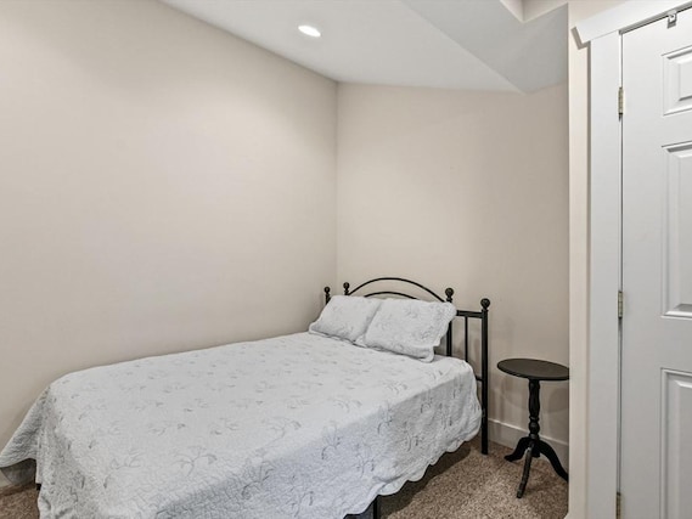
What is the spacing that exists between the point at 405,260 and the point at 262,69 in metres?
1.91

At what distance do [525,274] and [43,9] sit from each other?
3210 millimetres

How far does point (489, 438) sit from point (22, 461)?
2719 millimetres

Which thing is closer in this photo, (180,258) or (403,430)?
(403,430)

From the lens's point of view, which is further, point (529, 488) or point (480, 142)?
point (480, 142)

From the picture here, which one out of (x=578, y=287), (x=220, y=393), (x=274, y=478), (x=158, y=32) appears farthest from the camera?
(x=158, y=32)

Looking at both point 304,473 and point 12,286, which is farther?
point 12,286

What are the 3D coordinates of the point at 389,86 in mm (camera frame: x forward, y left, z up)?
(3256, -372, 1449)

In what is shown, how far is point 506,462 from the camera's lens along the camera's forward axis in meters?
2.33

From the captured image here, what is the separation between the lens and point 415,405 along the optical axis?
1925 mm

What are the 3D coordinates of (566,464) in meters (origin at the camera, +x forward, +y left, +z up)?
(2.27, -1.31, -1.22)

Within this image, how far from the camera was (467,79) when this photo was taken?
8.60 ft

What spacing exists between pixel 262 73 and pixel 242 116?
42 centimetres

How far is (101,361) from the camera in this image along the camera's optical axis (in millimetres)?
2428

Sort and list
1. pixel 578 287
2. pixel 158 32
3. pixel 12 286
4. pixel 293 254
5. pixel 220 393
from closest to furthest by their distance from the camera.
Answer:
1. pixel 578 287
2. pixel 220 393
3. pixel 12 286
4. pixel 158 32
5. pixel 293 254

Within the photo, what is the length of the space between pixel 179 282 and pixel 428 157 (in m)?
2.03

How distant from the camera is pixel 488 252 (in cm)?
266

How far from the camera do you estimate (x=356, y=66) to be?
3090 mm

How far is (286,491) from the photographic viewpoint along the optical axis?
135 centimetres

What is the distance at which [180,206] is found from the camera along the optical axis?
8.96 ft

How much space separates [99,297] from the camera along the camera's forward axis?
2.41m

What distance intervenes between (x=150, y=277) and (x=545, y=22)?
263cm

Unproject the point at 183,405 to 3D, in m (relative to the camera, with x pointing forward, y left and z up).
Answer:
(1.69, 0.69, -0.62)
